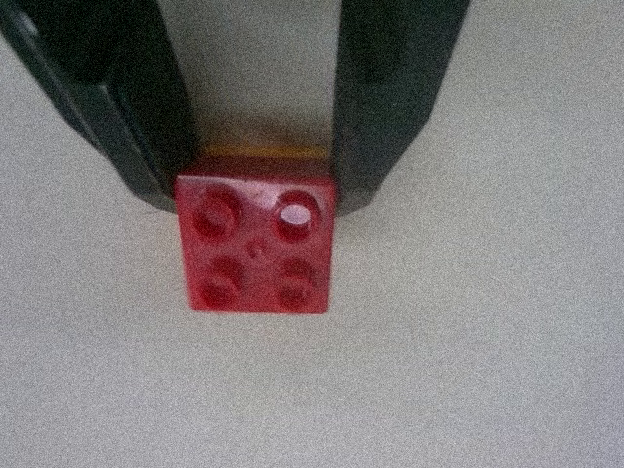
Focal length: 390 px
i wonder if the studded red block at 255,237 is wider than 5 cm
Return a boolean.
false
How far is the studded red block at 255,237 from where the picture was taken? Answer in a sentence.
The depth of the studded red block at 255,237 is 8.2 cm.
